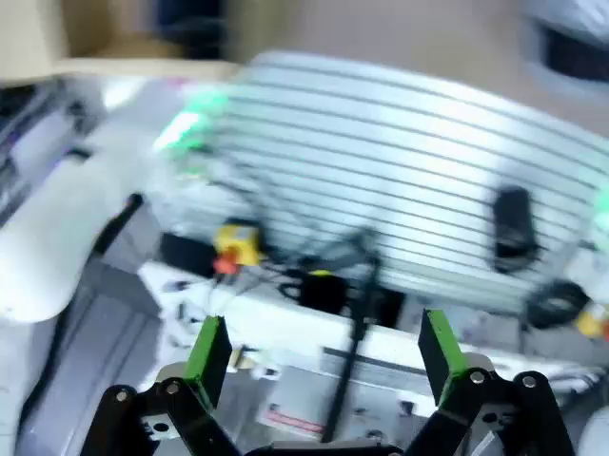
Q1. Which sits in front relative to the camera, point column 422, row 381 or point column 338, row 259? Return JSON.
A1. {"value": "point column 338, row 259"}

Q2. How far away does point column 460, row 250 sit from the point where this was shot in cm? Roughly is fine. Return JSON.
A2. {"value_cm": 55}

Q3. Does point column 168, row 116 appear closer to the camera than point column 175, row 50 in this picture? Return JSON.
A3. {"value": false}

